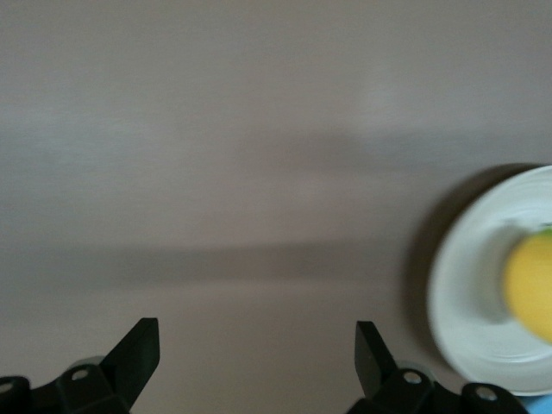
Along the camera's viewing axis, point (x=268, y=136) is 250 mm out.
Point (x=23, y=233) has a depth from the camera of 247 mm.
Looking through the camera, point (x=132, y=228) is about 253 mm away.
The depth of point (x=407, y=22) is 243 mm.
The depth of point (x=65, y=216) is 247 mm.
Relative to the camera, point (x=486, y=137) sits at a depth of 264 mm.
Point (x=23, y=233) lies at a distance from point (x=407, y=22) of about 324 mm.
